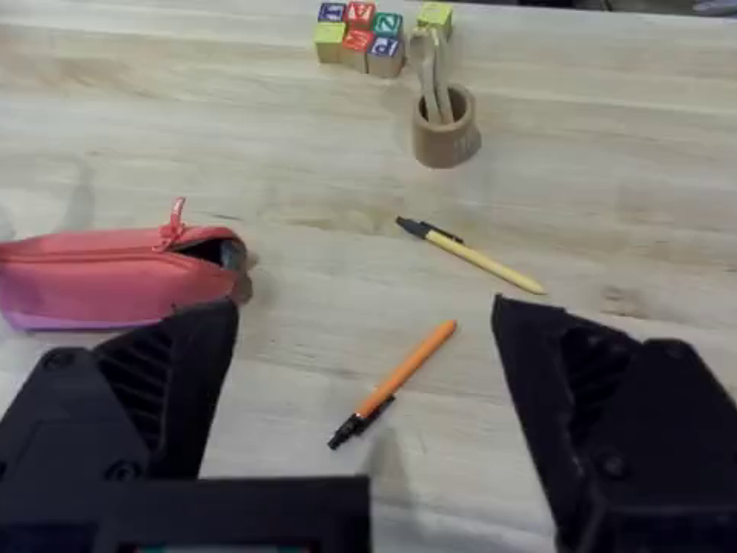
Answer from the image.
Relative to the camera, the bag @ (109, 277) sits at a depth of 17.4 in.
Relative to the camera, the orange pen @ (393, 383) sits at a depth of 18.0 in.
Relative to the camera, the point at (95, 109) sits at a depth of 24.4 in.
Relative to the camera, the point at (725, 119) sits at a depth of 21.5 in.
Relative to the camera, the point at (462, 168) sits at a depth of 21.6 in.
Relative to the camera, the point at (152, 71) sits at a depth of 25.0 in.
